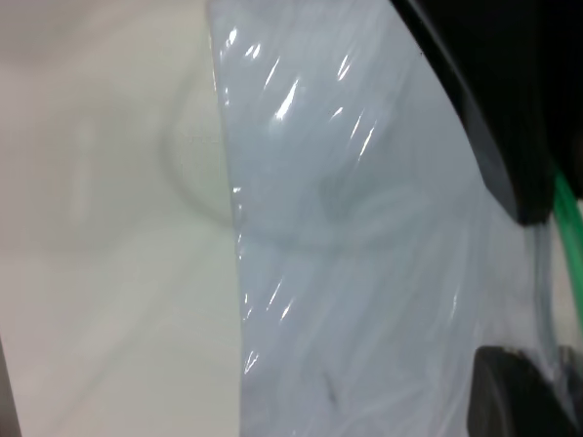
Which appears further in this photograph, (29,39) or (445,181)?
(29,39)

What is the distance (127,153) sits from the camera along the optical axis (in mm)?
357

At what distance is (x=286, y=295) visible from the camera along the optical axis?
31.3 centimetres

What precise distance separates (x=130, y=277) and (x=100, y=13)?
0.562 ft

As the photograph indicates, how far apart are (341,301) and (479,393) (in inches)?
7.63

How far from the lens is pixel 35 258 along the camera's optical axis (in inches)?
14.05

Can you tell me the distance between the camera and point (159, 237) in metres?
0.342

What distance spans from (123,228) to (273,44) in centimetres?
13.8

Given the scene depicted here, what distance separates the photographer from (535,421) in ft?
0.300

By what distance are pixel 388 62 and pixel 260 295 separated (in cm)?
14.3

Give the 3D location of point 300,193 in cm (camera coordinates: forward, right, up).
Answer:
(32.3, 0.5, 1.4)

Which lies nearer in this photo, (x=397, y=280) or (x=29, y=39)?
(x=397, y=280)

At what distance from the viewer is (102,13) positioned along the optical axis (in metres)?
0.381

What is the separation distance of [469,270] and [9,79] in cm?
30.7

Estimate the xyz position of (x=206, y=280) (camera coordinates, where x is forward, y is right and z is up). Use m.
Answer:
(0.330, -0.047, -0.035)

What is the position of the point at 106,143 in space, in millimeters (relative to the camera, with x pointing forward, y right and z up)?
(361, -111, 45)

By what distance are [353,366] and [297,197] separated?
94 millimetres

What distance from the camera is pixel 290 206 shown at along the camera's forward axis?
322 millimetres

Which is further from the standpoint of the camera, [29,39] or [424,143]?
[29,39]

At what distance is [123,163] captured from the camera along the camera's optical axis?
1.169 ft

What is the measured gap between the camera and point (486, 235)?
288mm
